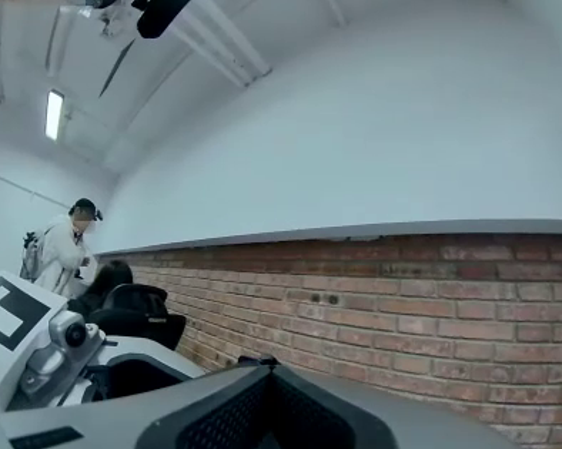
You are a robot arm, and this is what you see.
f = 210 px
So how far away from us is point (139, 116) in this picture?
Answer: The z-distance from the camera to point (139, 116) is 2.65 metres.
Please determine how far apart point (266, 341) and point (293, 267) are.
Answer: Point (266, 341) and point (293, 267) sit about 0.34 metres from each other.
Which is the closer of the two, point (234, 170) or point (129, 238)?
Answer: In this photo, of point (234, 170) and point (129, 238), the one closer to the camera is point (234, 170).
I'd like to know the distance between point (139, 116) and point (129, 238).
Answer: The segment joining point (139, 116) and point (129, 238) has a length of 1.90 metres.
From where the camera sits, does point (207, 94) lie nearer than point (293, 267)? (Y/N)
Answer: N
